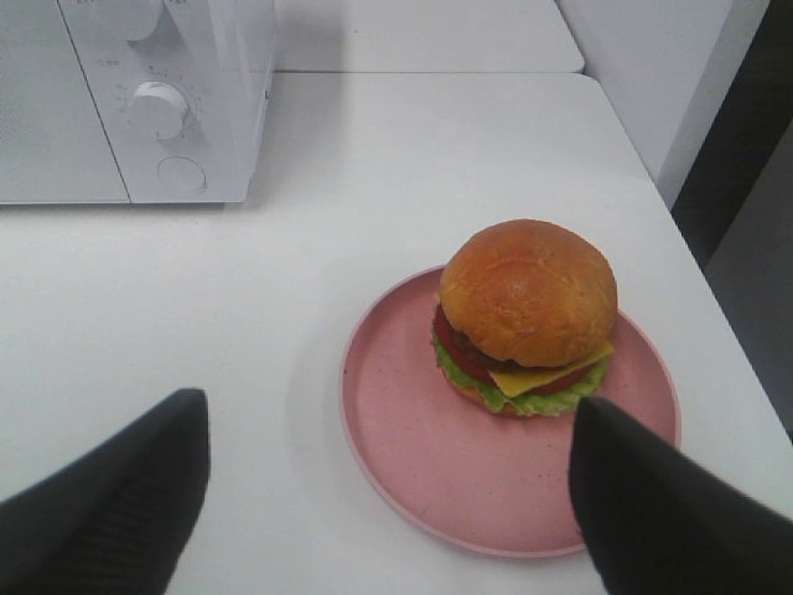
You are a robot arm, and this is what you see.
(1) Would lining up on the round pink plate at pixel (421, 448) mean heading right? Return JSON.
Solution: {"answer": true}
(2) Quick check: fingertips to the round pink plate at pixel (421, 448), along the approach axis, how far, in mm? Return JSON.
Solution: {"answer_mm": 205}
(3) camera image wise should i go up or down to be aiming at the round pink plate at pixel (421, 448)
Return JSON.
Solution: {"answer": "down"}
